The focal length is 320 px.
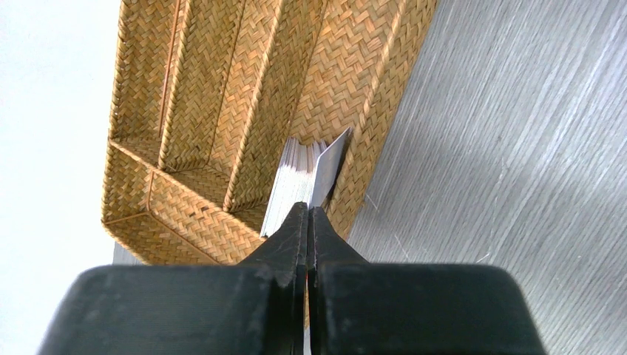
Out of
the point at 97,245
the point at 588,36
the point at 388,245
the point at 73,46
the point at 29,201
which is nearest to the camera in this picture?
the point at 588,36

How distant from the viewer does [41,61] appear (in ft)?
1.049

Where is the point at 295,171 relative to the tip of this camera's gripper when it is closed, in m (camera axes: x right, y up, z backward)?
(-0.010, 0.021, -0.057)

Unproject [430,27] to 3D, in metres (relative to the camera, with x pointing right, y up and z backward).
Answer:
(0.081, 0.106, -0.223)

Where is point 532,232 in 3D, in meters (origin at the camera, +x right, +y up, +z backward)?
(0.145, -0.036, -0.211)

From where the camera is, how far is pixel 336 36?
0.253m

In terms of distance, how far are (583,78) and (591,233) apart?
0.312ft

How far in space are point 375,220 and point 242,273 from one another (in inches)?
9.28

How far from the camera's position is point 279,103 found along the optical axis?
25.4cm

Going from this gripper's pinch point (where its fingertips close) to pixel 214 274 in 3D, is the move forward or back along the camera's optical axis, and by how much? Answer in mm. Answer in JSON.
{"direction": "back", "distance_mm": 115}

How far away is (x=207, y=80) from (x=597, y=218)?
0.310m

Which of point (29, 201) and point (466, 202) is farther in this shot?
point (29, 201)

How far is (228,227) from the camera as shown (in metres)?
0.337

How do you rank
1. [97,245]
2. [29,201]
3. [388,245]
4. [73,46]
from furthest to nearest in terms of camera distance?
[97,245] > [29,201] > [73,46] > [388,245]

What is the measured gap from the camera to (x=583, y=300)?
0.667ft

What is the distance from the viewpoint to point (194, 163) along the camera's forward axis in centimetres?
31.8

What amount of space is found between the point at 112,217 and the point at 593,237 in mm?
426

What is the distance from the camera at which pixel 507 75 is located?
20.6 centimetres

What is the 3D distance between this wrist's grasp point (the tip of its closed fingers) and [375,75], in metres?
0.092

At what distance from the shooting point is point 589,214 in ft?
0.643

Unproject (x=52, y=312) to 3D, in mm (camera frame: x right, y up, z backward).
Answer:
(-367, -187, -443)

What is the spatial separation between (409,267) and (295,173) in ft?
0.571

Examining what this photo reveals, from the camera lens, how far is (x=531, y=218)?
0.690 ft

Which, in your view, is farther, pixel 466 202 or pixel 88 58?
pixel 88 58

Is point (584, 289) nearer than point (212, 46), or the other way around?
point (584, 289)

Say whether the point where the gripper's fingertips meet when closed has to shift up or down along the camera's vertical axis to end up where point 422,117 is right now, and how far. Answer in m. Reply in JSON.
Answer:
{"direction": "up", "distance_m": 0.061}

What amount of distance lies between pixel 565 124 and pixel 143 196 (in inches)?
16.17
